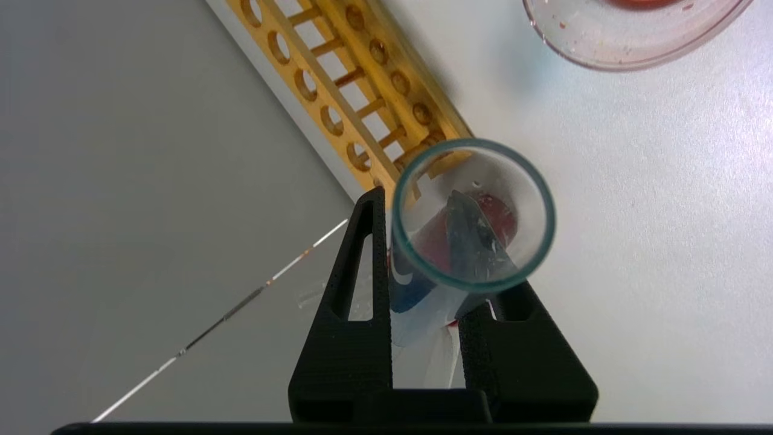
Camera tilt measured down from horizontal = 31 degrees
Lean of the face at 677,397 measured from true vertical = 90 degrees
